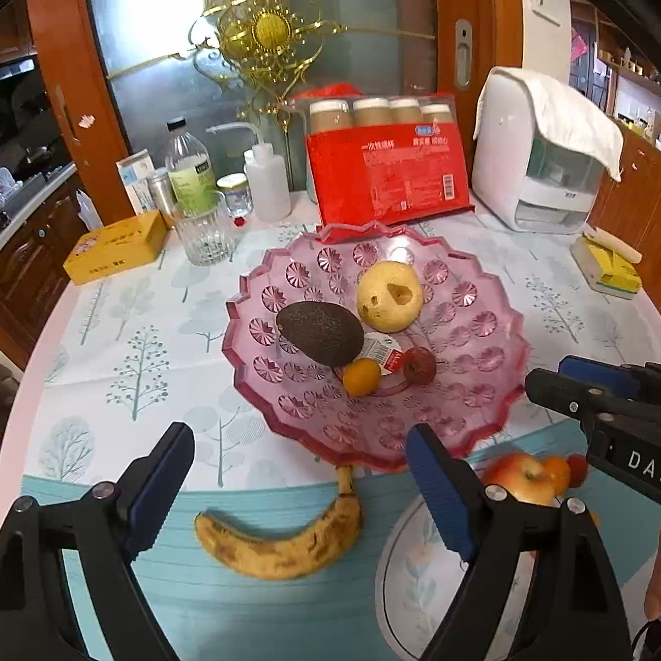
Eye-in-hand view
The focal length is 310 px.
I'd like to know the width of the avocado seen at 324,331.
1: 5.3 centimeters 2: 11.6 centimeters
-> 1: 5.3 centimeters
I need to know which of the banana seen at 330,535 and the pink dish seen at 469,324 is farther from the camera.
1: the banana 2: the pink dish
-> 2: the pink dish
So how far away from us is the avocado seen at 324,331 in this picture?
1: 60.2 centimeters 2: 27.1 centimeters 3: 40.4 centimeters 4: 18.2 centimeters
-> 2: 27.1 centimeters
Longest visible extent of the avocado seen at 324,331?
1: 7.6 centimeters 2: 13.2 centimeters 3: 4.3 centimeters
-> 1: 7.6 centimeters
